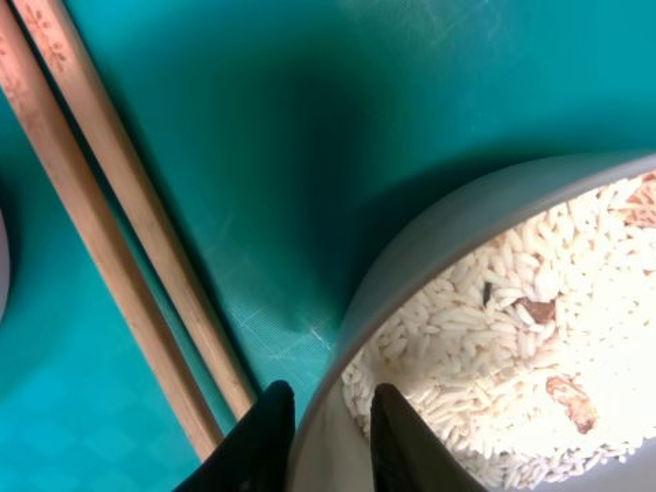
The gap from the gripper tips to the chopsticks near <103, 205> is around 6.7 cm.
Looking down the gripper's axis, the fingertips are behind the teal tray near <306, 94> by 2.7 cm.
The lateral move that lines the hand up with the teal tray near <306, 94> is 0.5 cm to the left.
